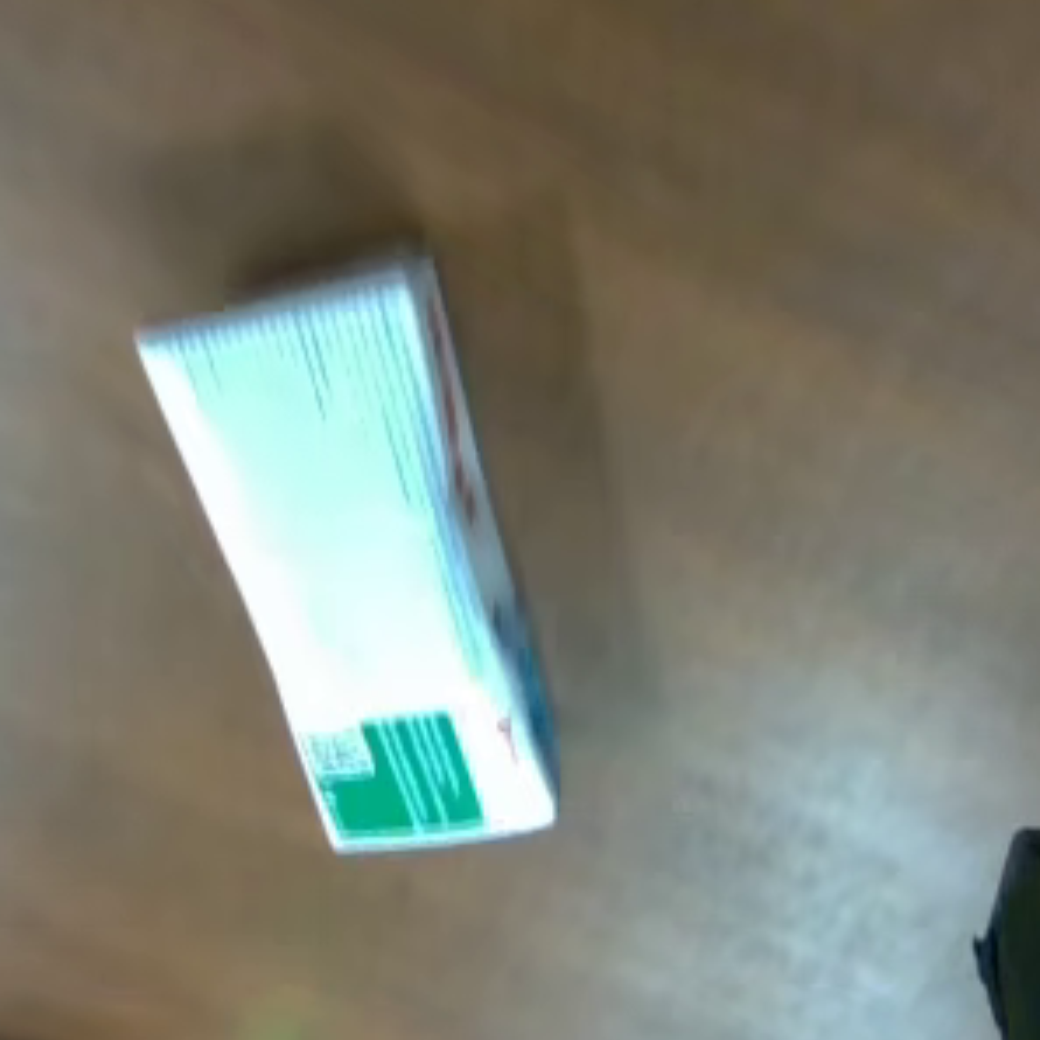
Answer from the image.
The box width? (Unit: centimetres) 5.2 cm
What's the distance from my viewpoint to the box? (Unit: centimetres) 20.2 cm
